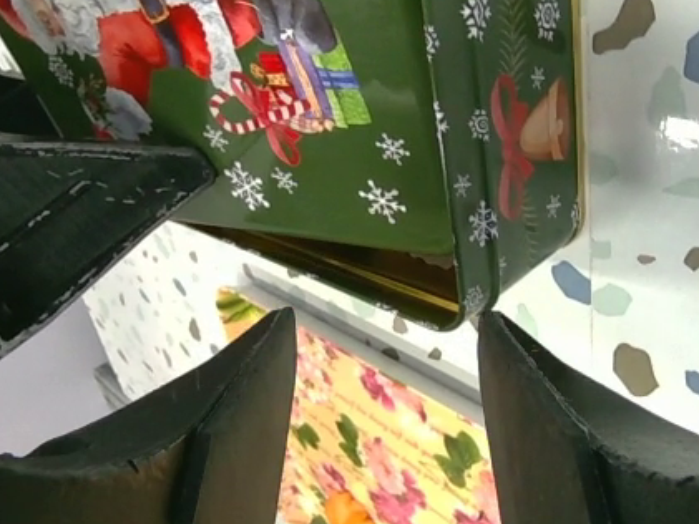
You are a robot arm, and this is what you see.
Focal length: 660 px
The lid located at column 231, row 5 lies at a distance from the point at column 688, row 334 of about 14.9 centimeters.
The point at column 107, row 344 lies at roughly 71.5 centimeters from the camera.
The distance separating the point at column 278, row 440 and the point at column 151, row 63 is roughly 12.1 centimeters.
